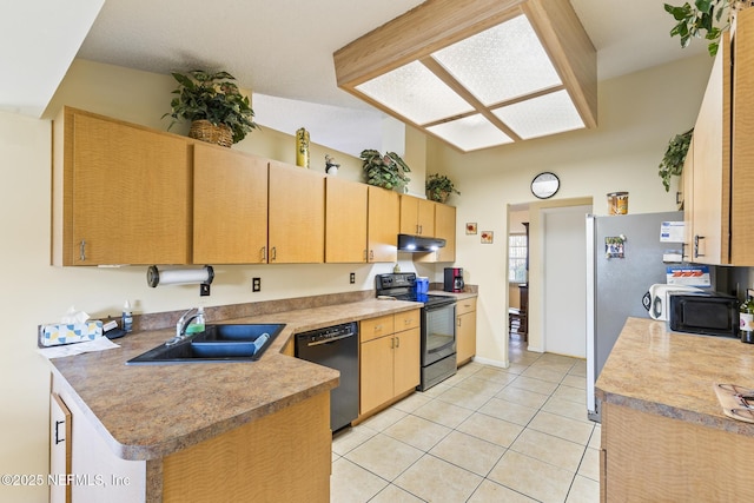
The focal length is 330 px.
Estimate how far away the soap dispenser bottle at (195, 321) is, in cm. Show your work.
Edge pixels: (203, 308), (186, 334)
Actual span ≈ 19.8 cm
Span in the image = √((203 − 186)² + (334 − 308)²) = 31 px
Distance from the camera = focal length × actual span / span in the image = 330 × 19.8 / 31 = 210.8 cm
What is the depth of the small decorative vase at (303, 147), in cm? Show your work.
Edge pixels: (303, 127), (303, 167)
Actual span ≈ 34.1 cm
Span in the image = 167 − 127 = 40 px
Distance from the camera = focal length × actual span / span in the image = 330 × 34.1 / 40 = 281.3 cm
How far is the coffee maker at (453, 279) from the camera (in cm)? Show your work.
Edge pixels: (454, 267), (454, 292)
Actual span ≈ 33.5 cm
Span in the image = 292 − 267 = 25 px
Distance from the camera = focal length × actual span / span in the image = 330 × 33.5 / 25 = 442.2 cm
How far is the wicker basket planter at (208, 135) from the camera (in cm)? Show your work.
Edge pixels: (190, 127), (233, 138)
Actual span ≈ 28.9 cm
Span in the image = √((233 − 190)² + (138 − 127)²) = 44 px
Distance from the camera = focal length × actual span / span in the image = 330 × 28.9 / 44 = 216.8 cm
